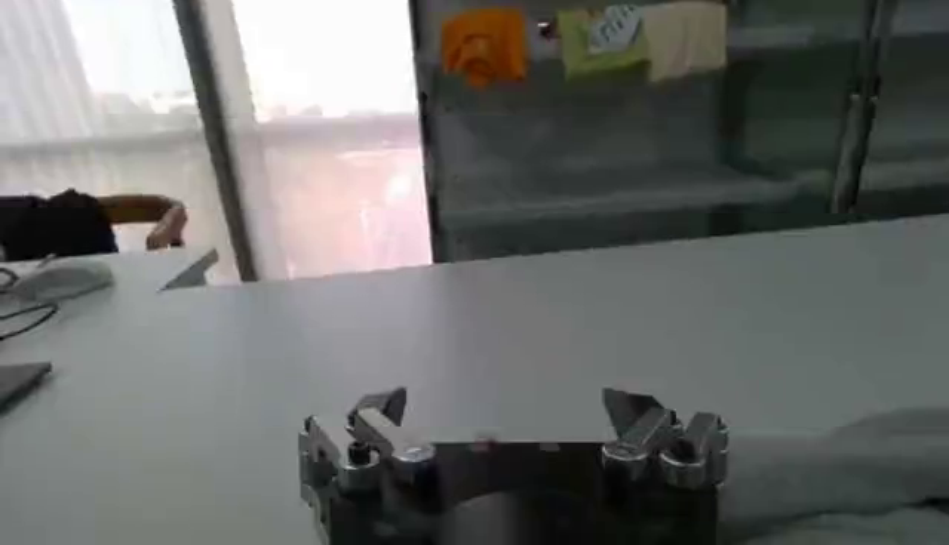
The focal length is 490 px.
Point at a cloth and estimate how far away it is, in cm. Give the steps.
Location: (482, 36)
Opposite edges: (442, 48), (525, 48)
Size in pixels = 525 - 442 = 83 px
Physical size: about 17.8 cm
Depth = focal length * physical size / size in pixels = 490 * 17.8 / 83 = 105.1 cm
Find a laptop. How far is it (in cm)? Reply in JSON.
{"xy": [21, 376], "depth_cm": 39.8}
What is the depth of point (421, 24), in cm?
139.1
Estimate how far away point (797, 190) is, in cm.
122.5
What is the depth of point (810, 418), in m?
0.303
